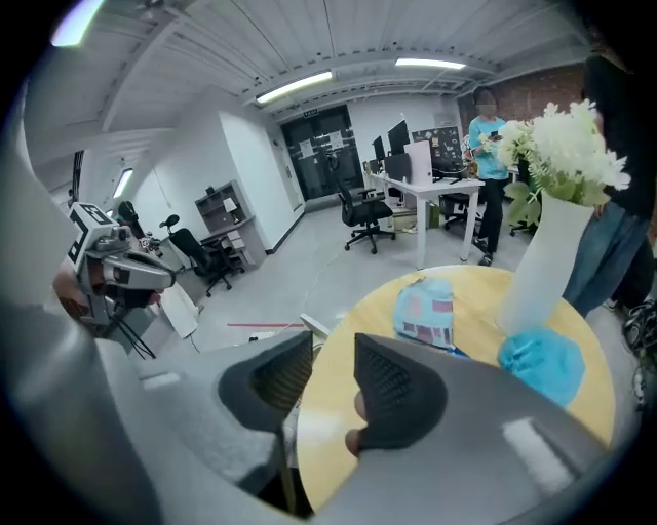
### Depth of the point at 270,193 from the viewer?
8.8 feet.

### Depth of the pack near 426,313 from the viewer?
0.9 feet.

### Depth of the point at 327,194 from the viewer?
14.1 feet.

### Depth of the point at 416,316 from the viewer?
0.9 feet.

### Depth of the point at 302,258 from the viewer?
6.9 feet.

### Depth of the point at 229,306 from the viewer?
5.2 feet.

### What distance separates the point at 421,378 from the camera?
0.2 feet.

